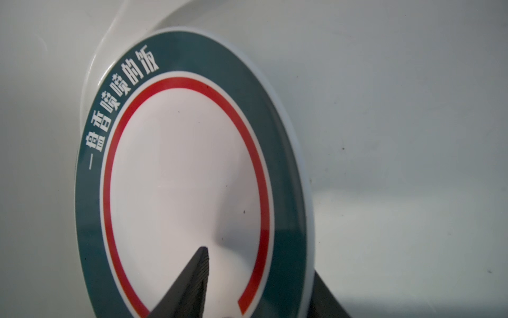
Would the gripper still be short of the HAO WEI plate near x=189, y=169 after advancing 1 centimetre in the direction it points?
Yes
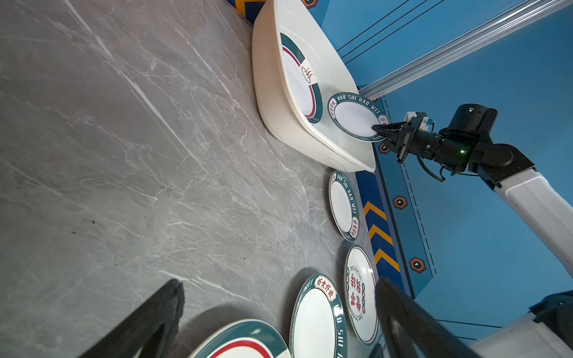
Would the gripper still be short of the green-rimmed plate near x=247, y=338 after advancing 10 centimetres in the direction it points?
No
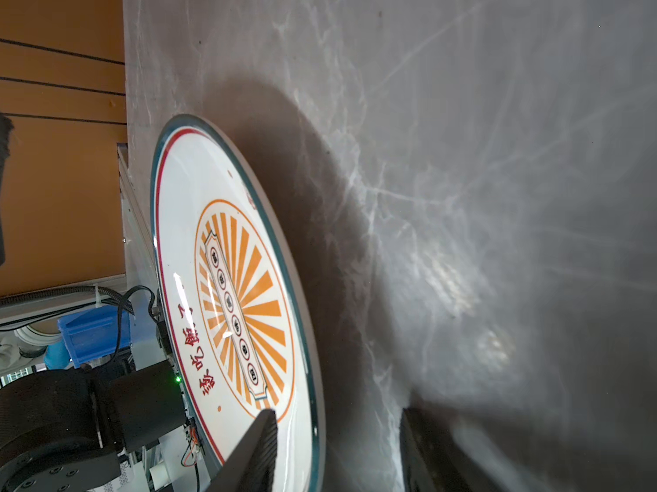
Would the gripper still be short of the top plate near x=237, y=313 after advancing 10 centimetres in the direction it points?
No
